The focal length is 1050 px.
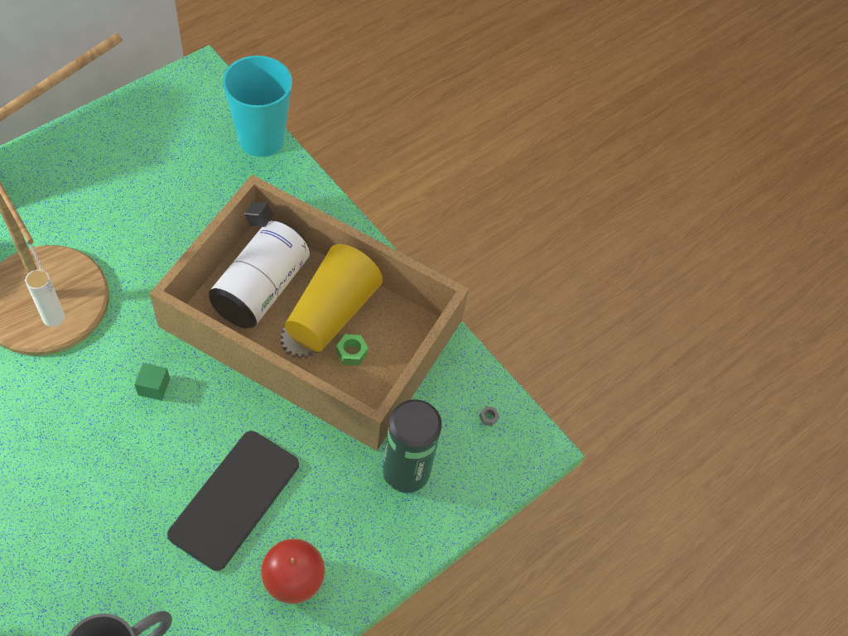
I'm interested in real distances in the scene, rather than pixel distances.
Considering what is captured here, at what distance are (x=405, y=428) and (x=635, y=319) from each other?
127.5 centimetres

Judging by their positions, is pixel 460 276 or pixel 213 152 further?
pixel 460 276

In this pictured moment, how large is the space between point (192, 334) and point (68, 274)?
7.03 inches

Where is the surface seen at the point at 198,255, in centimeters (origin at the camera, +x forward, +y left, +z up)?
(121.3, 26.1, 7.2)

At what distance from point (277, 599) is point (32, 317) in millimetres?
443

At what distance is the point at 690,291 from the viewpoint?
2280mm

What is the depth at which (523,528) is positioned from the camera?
1.975 m

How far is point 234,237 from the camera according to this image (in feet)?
4.212

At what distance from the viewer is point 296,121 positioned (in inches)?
95.41

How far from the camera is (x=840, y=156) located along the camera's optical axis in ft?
8.254

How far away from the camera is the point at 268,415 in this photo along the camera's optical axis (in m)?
1.191

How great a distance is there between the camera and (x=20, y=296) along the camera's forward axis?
122.4 cm

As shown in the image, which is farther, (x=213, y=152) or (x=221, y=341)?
(x=213, y=152)

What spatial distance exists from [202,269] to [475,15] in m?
1.619

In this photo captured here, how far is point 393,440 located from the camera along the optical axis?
105.9cm

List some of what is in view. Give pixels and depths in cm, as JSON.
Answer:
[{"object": "battery", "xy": [45, 297], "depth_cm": 97.0}, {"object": "cup", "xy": [258, 89], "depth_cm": 135.4}]

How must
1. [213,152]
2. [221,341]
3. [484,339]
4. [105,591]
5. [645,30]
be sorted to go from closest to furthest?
[105,591] < [221,341] < [213,152] < [484,339] < [645,30]

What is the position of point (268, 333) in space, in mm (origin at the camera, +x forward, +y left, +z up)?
(1240, 183, -18)
